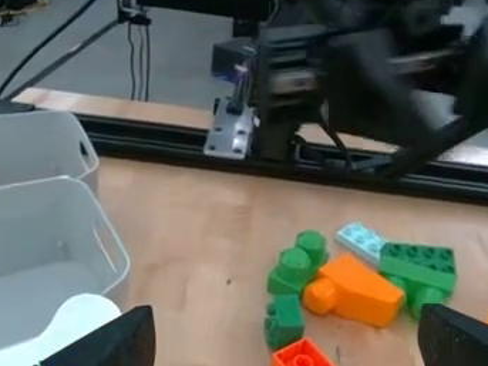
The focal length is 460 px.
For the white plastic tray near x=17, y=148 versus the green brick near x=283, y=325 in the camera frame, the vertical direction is up.
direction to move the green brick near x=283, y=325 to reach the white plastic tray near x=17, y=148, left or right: left
